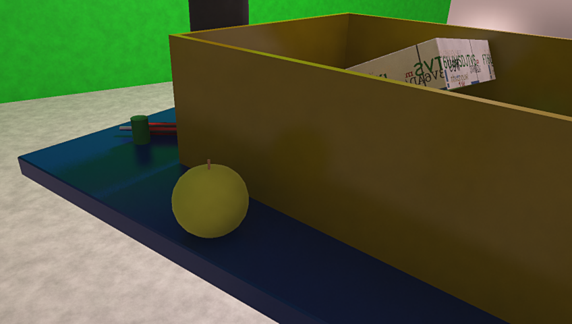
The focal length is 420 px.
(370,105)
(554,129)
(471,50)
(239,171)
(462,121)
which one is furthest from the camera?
(471,50)

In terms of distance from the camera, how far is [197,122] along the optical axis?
1.687 feet

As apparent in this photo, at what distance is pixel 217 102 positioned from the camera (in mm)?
478

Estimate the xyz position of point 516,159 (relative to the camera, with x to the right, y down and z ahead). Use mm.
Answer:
(161, -2, 290)

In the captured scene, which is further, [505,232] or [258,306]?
[258,306]

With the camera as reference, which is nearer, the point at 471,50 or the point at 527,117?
the point at 527,117

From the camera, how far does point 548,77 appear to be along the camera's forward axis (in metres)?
0.598

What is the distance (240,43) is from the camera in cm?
57.8

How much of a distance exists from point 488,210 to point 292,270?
0.173 metres

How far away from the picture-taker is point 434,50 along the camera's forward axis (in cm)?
46.7

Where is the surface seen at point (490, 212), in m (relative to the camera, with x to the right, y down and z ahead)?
(0.154, 0.038, 0.314)

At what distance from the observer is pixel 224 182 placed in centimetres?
39.3

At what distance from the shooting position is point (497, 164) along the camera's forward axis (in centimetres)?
30.0

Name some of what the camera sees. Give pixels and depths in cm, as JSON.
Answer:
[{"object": "cylinder", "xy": [140, 129], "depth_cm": 61.0}]

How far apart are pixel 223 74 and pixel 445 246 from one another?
283mm

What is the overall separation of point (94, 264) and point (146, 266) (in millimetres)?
184

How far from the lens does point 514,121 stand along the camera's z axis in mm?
284

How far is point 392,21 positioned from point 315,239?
46.2cm
